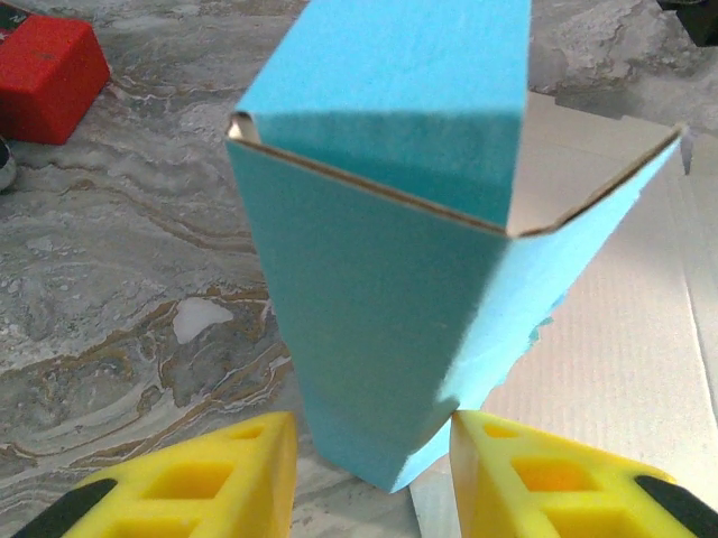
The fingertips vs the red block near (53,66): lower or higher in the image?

lower

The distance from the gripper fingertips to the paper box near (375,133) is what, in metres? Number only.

0.066

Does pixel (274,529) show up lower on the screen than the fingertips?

yes

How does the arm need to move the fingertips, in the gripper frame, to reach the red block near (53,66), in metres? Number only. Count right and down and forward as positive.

(-0.145, -0.070, 0.149)

